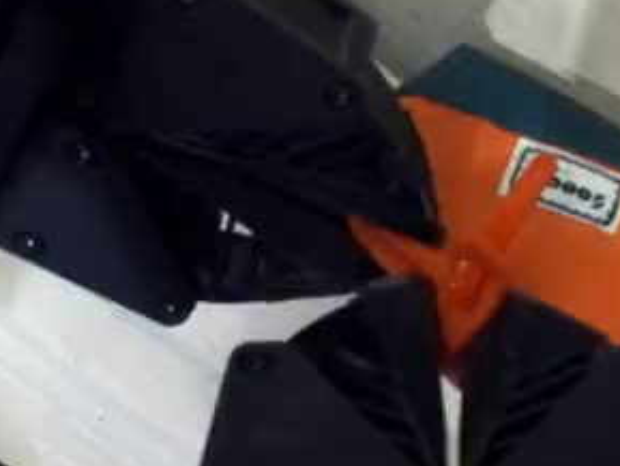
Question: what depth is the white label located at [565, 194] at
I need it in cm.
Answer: 21.8 centimetres.

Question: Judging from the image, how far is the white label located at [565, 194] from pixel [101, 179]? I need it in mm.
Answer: 123 millimetres.

